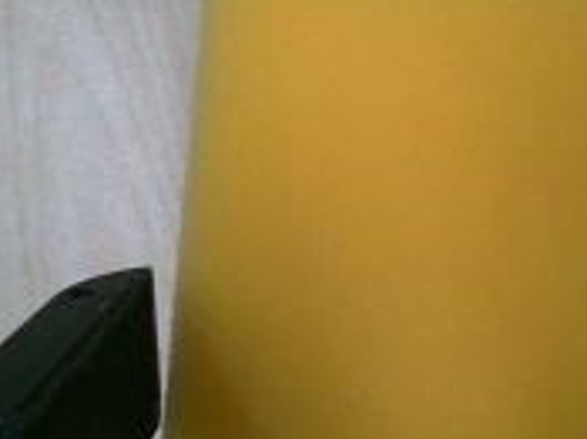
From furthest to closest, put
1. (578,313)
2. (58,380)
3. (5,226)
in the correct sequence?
(5,226) → (578,313) → (58,380)

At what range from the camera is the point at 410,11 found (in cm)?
9.8

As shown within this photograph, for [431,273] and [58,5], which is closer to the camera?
[431,273]

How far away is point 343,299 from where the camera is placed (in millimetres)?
81

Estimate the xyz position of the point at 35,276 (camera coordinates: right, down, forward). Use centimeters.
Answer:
(-4.7, 1.1, 13.7)

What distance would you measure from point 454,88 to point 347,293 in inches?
1.30

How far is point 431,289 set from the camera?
0.298ft

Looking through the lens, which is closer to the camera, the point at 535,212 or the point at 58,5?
the point at 535,212

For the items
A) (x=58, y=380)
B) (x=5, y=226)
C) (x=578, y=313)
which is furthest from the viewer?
(x=5, y=226)

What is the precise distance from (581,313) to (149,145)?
84 millimetres

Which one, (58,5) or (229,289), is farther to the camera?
(58,5)

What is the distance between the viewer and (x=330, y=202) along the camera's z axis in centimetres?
9.5

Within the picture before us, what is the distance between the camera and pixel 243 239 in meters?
0.084

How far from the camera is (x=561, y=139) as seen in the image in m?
0.093

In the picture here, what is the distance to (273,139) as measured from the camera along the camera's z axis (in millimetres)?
95

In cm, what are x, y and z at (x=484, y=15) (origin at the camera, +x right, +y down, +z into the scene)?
(2.6, -2.7, 9.7)

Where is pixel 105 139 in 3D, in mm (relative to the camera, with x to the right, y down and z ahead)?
(-34, -15, 140)

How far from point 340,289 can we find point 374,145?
0.023 m

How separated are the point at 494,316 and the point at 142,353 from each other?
4.4 centimetres

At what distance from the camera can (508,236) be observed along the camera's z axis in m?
0.091

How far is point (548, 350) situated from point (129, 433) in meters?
0.052

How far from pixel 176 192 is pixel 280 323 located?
6.1 centimetres

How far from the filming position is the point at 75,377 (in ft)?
0.236
